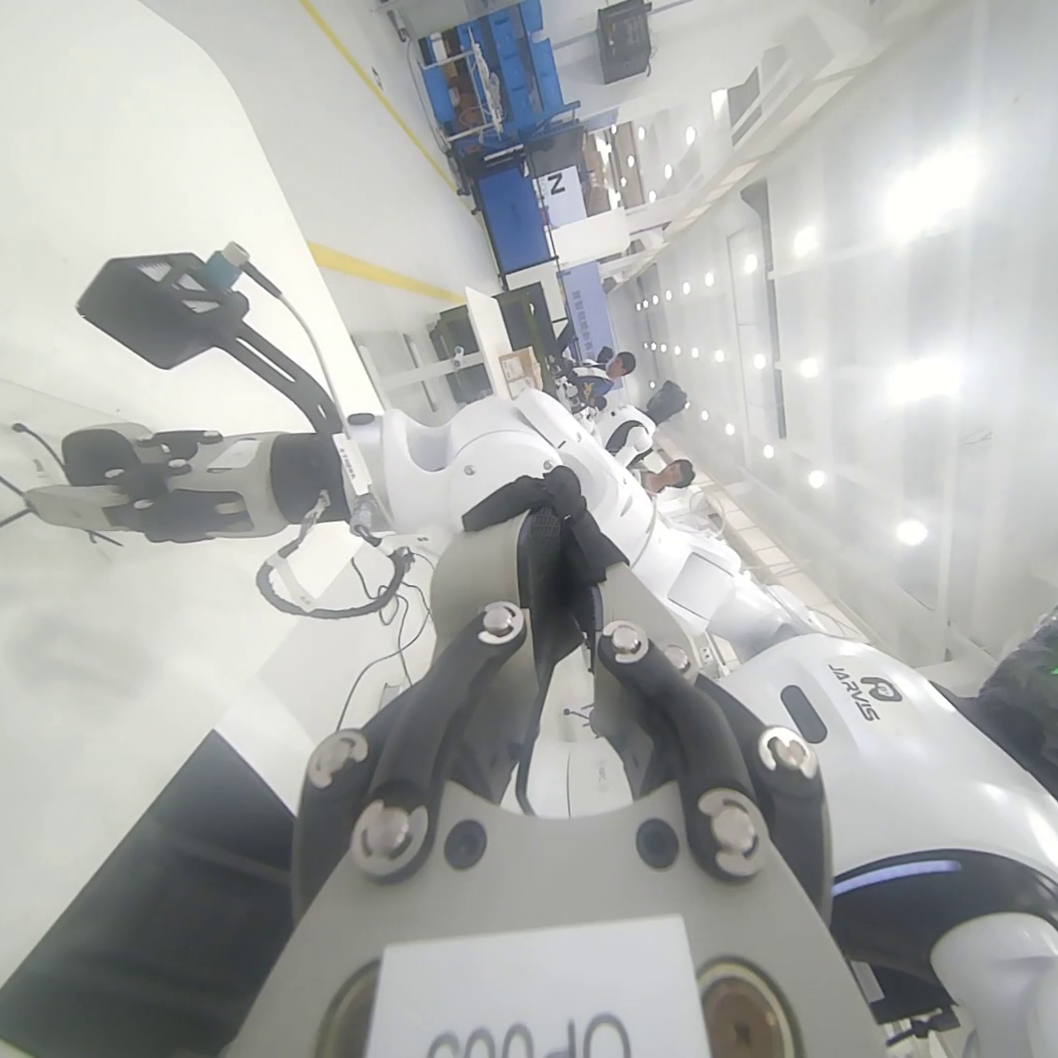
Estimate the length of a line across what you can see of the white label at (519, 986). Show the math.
Real size ≈ 3.3 cm
Edges: (379, 986), (695, 986)
Apparent size = 695 - 379 = 316 px
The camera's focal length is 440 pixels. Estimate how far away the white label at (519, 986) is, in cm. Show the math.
Depth = focal length · real size / apparent size = 440 · 3.3 / 316 = 4.6 cm
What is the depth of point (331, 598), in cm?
148.2
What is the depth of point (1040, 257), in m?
2.812
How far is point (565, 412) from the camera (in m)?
0.301
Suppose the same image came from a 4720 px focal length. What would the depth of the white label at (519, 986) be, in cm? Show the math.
Depth = focal length · real size / apparent size = 4720 · 3.3 / 316 = 49.3 cm
